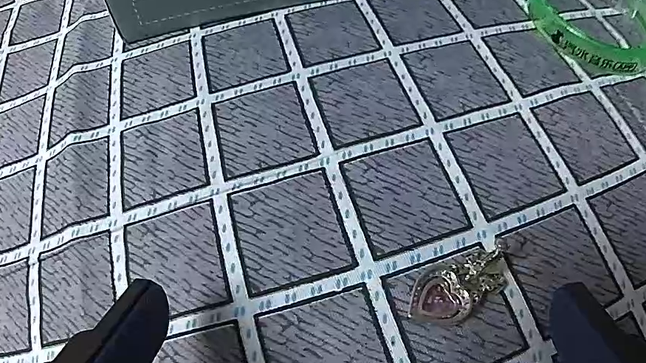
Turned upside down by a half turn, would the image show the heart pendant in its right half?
no

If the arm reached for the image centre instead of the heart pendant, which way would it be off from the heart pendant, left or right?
left

